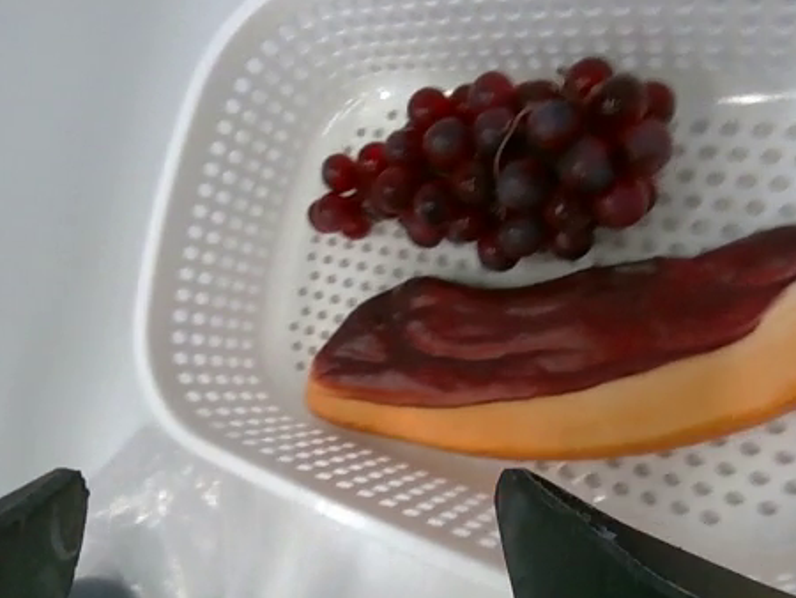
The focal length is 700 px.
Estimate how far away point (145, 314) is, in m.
0.366
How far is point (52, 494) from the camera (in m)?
0.127
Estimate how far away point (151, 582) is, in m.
0.467
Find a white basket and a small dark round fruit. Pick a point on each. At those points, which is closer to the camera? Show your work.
White basket: at (761, 41), depth ~ 26.2 cm
Small dark round fruit: at (446, 142), depth ~ 29.4 cm
Comparison: 26.2 < 29.4
Closer to the camera: white basket
